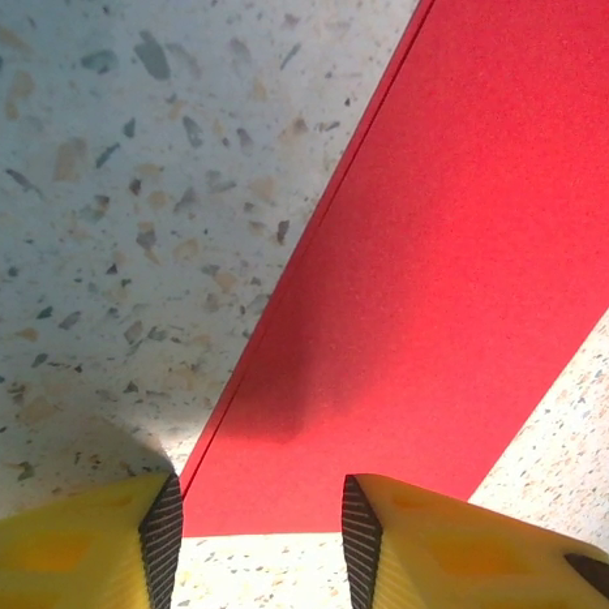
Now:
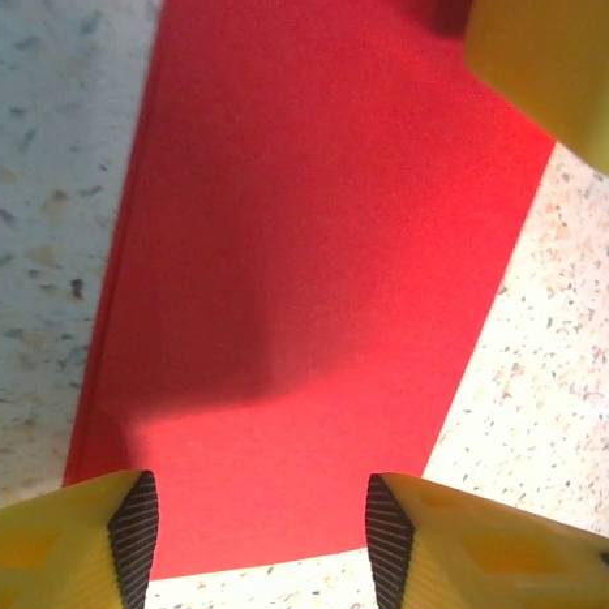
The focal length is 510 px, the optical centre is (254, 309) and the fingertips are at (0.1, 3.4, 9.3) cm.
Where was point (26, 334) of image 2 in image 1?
[221, 272]
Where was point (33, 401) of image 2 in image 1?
[204, 345]
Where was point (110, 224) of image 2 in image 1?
[332, 167]
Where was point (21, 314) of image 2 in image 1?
[223, 250]
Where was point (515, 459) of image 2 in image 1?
[565, 461]
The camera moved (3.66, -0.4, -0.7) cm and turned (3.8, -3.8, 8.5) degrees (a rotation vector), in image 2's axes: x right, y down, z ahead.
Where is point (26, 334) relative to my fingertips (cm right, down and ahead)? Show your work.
Same point in image 1: (221, 272)
Lens distortion: small
Without the rotation = (221, 272) rotated by (-3.8, 3.8, -8.5) degrees = (252, 309)
Disparity in x = 252 - 26 = 226 px
Pixels from centre = 252 - 254 = -2 px
Depth = (focal length × move right - pixels from centre × move ahead) / disparity = (510 × 3.66 - (-2) × (-0.7)) / 226 = (1866.6 - 1.4) / 226 = 1865.2 / 226 = 8.3 cm
Right of the camera = (x - centre x) × depth / focal length = (26 - 254) × 8.3 / 510 = -3.7 cm
Down from the camera = (y - centre y) × depth / focal length = (334 - 309) × 8.3 / 510 = 0.4 cm
Offset = (right, down, depth) - fingertips = (-3.7, 0.4, 8.3) - (0.1, 3.4, 9.3) = (-3.8, -3.0, -1.0) cm
Is that point where the fingertips would close? no
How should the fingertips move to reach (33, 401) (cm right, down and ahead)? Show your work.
Same point in image 1: (204, 345)
Lens distortion: small
Without the rotation = (204, 345) rotated by (-3.8, 3.8, -8.5) degrees = (246, 383)
Disparity in x = 246 - 33 = 213 px
Pixels from centre = 246 - 254 = -8 px
Depth = (focal length × move right - pixels from centre × move ahead) / disparity = (510 × 3.66 - (-8) × (-0.7)) / 213 = (1866.6 - 5.6) / 213 = 1861 / 213 = 8.7 cm
Right of the camera = (x - centre x) × depth / focal length = (33 - 254) × 8.7 / 510 = -3.8 cm
Down from the camera = (y - centre y) × depth / focal length = (401 - 309) × 8.7 / 510 = 1.6 cm
Offset = (right, down, depth) - fingertips = (-3.8, 1.6, 8.7) - (0.1, 3.4, 9.3) = (-3.9, -1.8, -0.6) cm
Is that point where the fingertips would close? no
